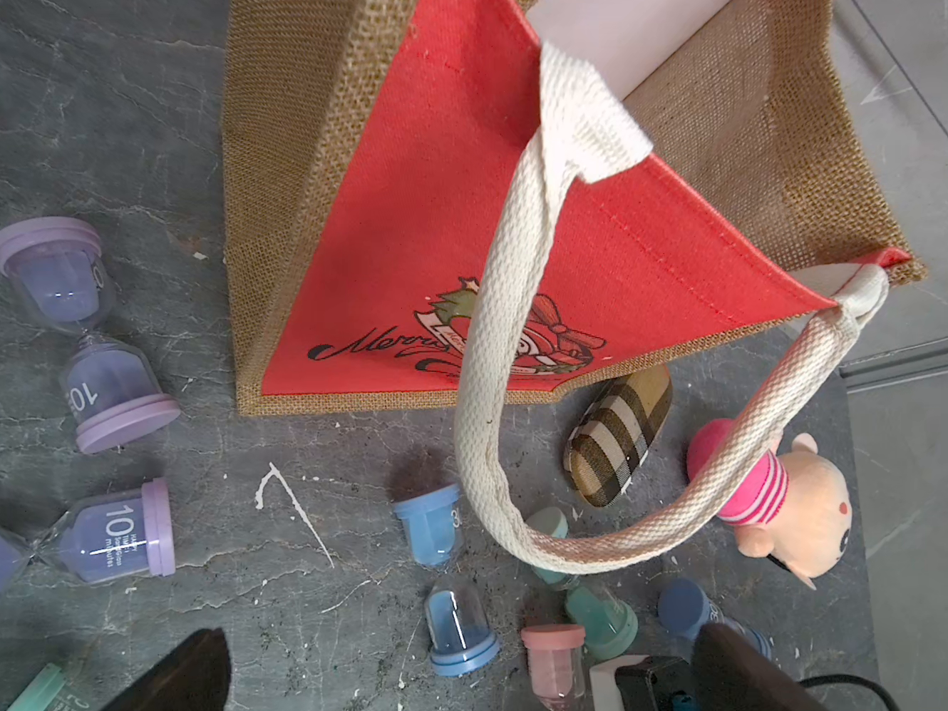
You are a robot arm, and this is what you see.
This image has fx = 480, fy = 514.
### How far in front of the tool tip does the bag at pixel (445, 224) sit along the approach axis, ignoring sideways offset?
The forward offset of the bag at pixel (445, 224) from the gripper's fingertips along the gripper's axis is 12.4 centimetres.

